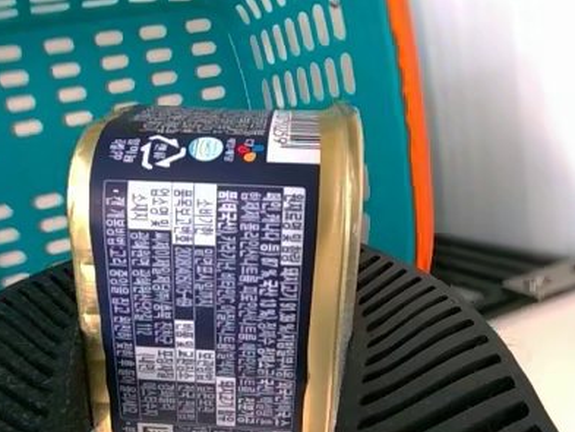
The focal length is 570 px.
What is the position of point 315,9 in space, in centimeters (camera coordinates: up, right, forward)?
(13.6, 1.8, 38.5)

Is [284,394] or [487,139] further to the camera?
[487,139]

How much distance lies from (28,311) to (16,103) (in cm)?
36.9

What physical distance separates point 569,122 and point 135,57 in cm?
32.8

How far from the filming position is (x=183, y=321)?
0.325 feet

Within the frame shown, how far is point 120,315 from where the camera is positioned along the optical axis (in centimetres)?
9.9

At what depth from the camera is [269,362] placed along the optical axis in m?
0.101

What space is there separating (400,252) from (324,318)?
0.270m

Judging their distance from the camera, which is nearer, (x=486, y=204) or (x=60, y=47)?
(x=60, y=47)

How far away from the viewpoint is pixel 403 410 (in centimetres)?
8.3

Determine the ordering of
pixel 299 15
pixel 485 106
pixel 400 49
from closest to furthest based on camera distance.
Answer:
pixel 400 49
pixel 299 15
pixel 485 106

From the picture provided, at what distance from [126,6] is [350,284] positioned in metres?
0.395

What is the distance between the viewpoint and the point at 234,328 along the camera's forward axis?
9.9 cm

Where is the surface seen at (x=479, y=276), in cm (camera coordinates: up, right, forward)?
(-4.5, 14.4, 43.3)

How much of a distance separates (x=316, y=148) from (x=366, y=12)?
276mm

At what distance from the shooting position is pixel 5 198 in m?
0.420

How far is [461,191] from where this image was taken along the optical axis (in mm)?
530

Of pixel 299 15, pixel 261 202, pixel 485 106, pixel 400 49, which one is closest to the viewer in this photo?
pixel 261 202

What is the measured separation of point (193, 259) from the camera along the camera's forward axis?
96 mm

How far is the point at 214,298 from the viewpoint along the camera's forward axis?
3.85 inches

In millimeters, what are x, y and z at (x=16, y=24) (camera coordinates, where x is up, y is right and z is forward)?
(138, -195, 407)

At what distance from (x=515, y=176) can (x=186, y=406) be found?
41.9 centimetres
